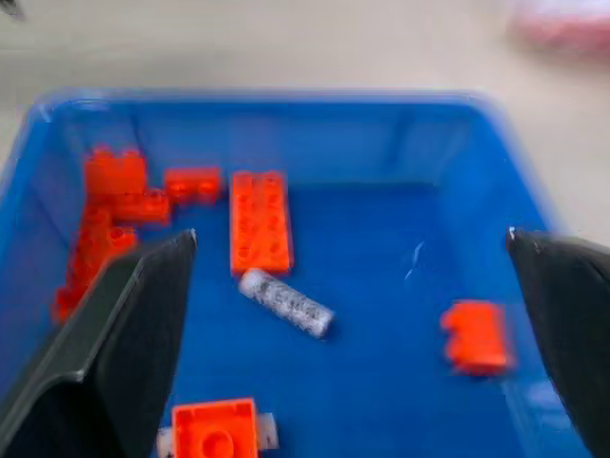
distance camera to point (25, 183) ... 18.7 centimeters.
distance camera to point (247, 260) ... 22.6 centimeters.
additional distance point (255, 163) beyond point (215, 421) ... 7.9 centimeters.
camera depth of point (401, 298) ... 23.2 centimeters.
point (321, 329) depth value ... 21.0 centimeters.
